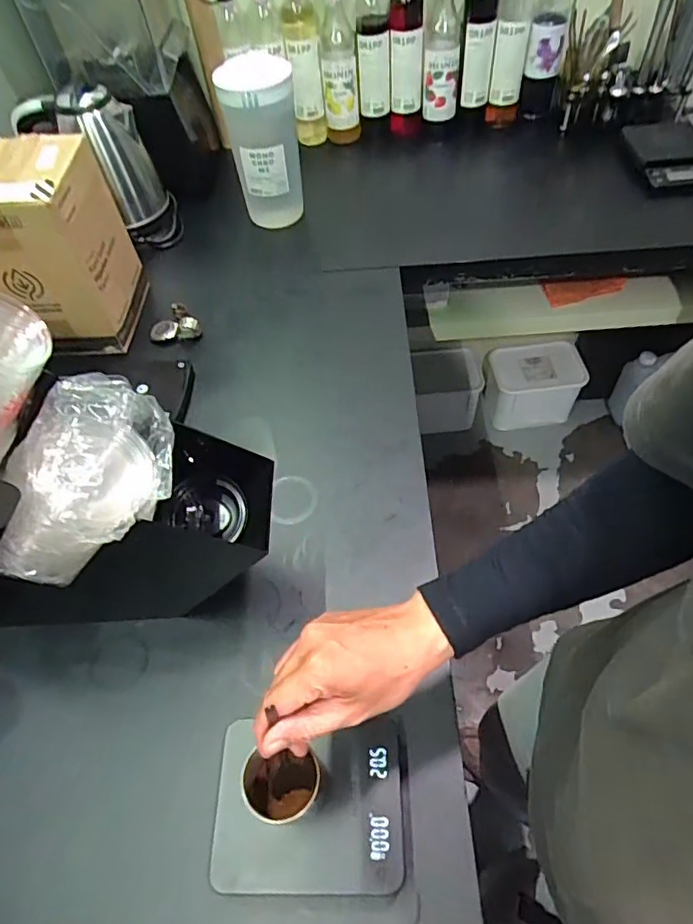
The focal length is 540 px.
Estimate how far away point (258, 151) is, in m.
0.855
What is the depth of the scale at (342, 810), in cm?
47.6
